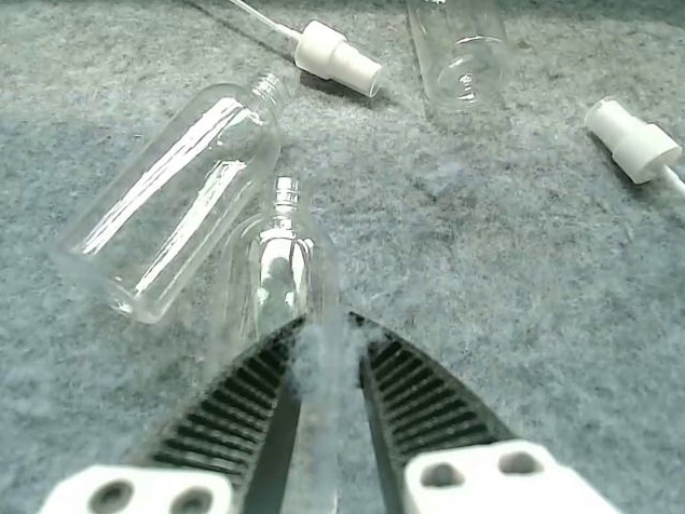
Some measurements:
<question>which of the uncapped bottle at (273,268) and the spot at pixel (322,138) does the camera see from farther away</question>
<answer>The spot at pixel (322,138) is further away.</answer>
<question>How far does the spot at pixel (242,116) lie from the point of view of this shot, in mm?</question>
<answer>It's 188 mm away.</answer>
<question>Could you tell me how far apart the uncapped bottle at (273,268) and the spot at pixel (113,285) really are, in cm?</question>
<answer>Best guess: 5.1 cm.</answer>
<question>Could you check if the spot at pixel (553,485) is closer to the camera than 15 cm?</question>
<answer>yep</answer>
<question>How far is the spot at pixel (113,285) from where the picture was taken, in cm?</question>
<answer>Approximately 15.7 cm.</answer>
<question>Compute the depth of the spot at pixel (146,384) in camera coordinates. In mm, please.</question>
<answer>About 170 mm.</answer>
